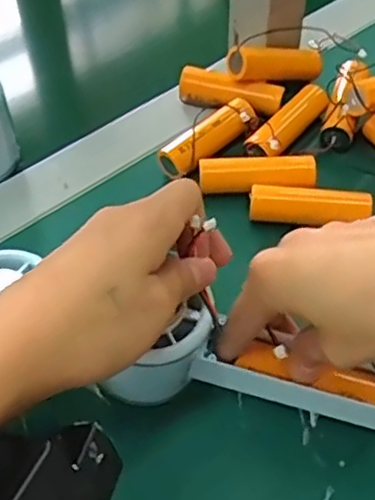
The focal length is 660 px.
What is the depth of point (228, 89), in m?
0.45
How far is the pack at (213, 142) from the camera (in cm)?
42.6
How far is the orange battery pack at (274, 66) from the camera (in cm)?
45.7
